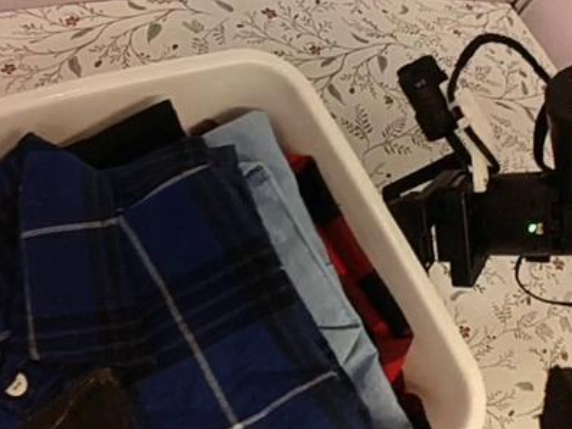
L/R offset to the white bin at x=219, y=87 (cm; count right as positive)	-7.6
axial distance tip to the plaid shirt at x=237, y=382 (cm)	8.6
the plaid shirt at x=237, y=382 side relative to gripper (left/right)	left
TCP to the white bin at x=219, y=87 along tool axis (cm)	24.3
